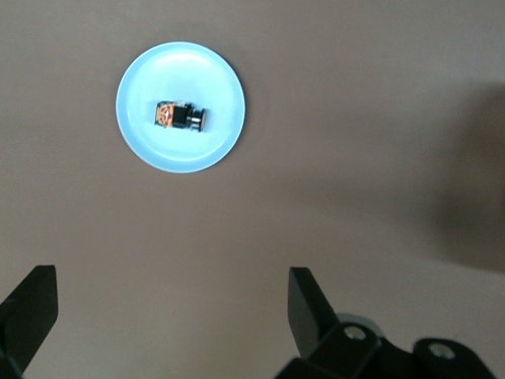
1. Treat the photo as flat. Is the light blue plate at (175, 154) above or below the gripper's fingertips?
above
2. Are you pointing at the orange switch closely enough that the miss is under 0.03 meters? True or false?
false
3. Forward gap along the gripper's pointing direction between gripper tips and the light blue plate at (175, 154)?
0.418 meters
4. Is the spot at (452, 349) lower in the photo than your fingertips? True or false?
true
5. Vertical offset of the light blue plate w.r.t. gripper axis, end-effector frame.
up by 0.005 meters
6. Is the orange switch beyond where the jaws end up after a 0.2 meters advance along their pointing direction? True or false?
true
